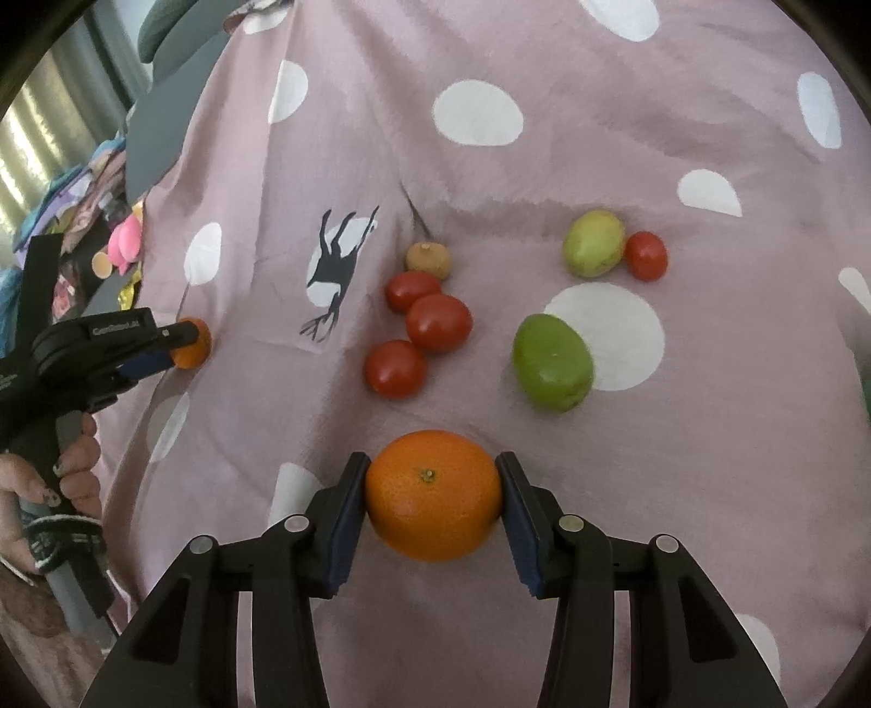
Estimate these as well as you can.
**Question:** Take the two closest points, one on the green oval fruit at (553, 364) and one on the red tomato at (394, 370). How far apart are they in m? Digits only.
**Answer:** 0.040

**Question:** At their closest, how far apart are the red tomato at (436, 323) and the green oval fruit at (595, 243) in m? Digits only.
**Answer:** 0.063

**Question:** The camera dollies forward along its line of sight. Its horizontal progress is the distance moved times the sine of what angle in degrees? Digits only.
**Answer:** 36

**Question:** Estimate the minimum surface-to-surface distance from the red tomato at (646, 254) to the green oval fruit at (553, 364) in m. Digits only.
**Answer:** 0.071

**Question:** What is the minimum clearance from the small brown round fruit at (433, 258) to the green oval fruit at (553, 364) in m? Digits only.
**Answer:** 0.069

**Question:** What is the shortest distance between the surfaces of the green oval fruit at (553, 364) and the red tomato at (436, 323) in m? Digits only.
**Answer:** 0.026

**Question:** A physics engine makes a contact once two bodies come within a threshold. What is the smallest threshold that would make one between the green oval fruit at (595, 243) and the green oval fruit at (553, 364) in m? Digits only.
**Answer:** 0.049

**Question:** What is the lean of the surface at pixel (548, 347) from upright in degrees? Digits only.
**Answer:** 81

